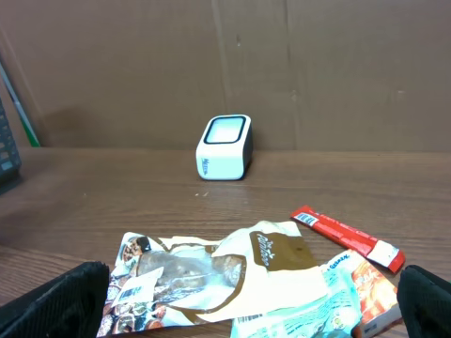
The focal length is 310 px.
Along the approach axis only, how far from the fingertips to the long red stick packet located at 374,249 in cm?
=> Approx. 20.3 centimeters.
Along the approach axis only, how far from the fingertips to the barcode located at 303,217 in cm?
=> Approx. 28.5 centimeters.
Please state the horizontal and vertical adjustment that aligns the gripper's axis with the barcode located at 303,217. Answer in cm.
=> Right 6.7 centimeters / down 16.7 centimeters.
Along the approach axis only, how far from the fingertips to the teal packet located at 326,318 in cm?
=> Approx. 9.8 centimeters.
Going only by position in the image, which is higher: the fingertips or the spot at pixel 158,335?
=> The fingertips.
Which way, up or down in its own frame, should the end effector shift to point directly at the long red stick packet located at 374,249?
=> Down.
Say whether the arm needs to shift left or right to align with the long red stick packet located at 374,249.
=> Right.
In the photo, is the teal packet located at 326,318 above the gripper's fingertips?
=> No.
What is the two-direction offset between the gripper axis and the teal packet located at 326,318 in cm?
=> Right 5.7 centimeters / down 13.8 centimeters.
